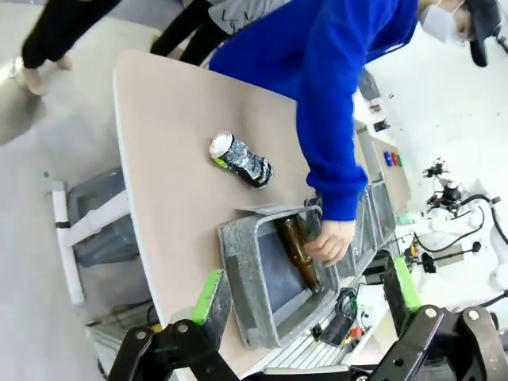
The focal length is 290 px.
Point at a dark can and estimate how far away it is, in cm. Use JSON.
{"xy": [230, 152], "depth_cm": 49.8}
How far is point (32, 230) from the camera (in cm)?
87.8
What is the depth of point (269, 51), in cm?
67.7
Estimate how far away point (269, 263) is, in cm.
56.6
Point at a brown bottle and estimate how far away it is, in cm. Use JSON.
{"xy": [288, 226], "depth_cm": 58.1}
